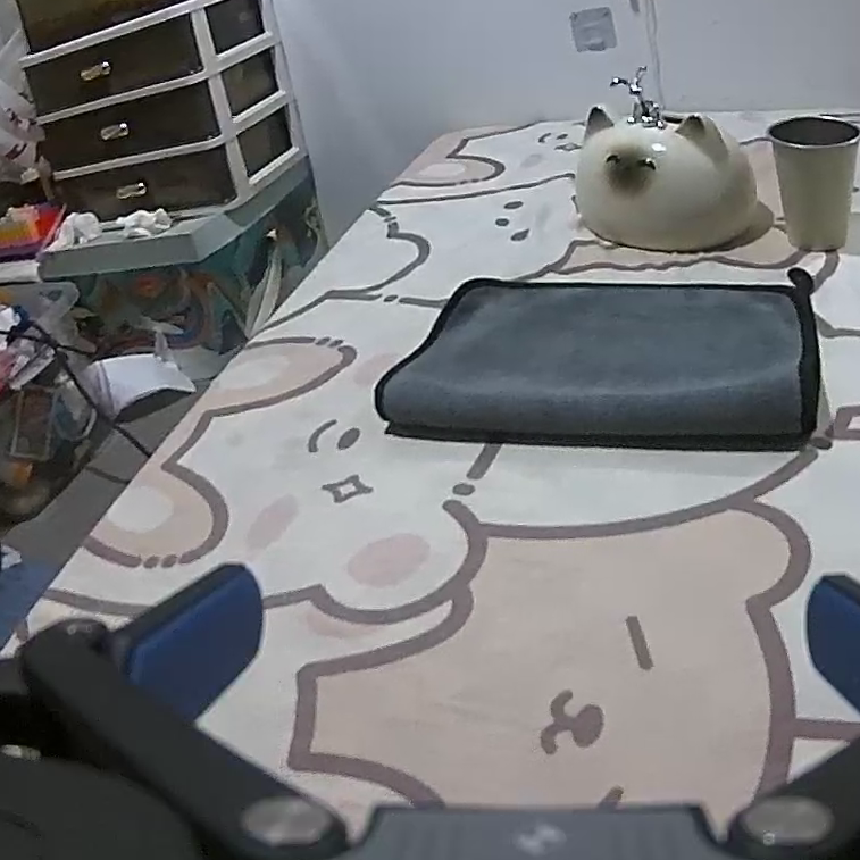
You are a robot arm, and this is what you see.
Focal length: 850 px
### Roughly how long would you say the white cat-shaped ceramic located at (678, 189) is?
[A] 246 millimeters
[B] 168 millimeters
[B]

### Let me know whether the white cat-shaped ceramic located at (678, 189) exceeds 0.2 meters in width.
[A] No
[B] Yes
[A]

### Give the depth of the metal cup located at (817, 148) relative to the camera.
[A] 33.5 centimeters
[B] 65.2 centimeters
[B]

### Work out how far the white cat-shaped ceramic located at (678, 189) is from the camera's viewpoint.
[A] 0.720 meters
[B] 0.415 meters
[A]

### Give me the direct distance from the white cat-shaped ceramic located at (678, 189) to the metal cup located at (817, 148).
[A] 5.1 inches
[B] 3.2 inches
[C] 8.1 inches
[A]

